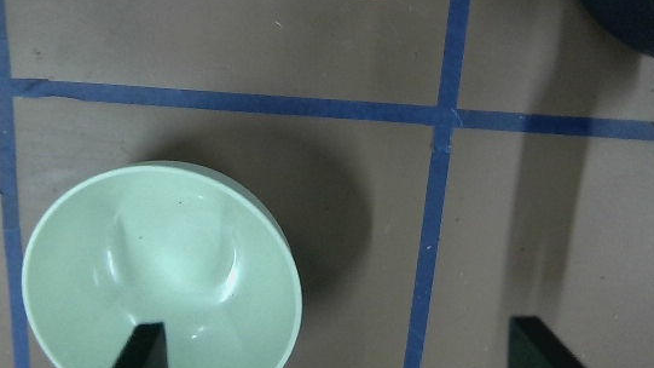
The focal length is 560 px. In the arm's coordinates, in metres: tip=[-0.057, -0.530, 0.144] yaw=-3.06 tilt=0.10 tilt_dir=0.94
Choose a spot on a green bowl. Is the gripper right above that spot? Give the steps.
Green bowl: pixel (165, 286)
Where the gripper would land: (333, 184)
Offset right in the picture: about -0.096 m
Offset up in the picture: about -0.058 m
Picture right, in the arm's axes = (cos(yaw), sin(yaw)) = (cos(-3.06), sin(-3.06)) = (-0.997, -0.082)
Picture up, in the arm's axes = (-sin(yaw), cos(yaw)) = (0.082, -0.997)
Move = offset right * picture right + offset up * picture up = -0.096 * (-0.997, -0.082) + (-0.058) * (0.082, -0.997) = (0.091, 0.066) m
Target = tip + move = (-0.057, -0.530) + (0.091, 0.066) = (0.034, -0.464) m
Distance to move = sqrt(0.091^2 + 0.066^2) = 0.112 m
Lined up (within 0.02 m)? 0.112 >= 0.02, so no
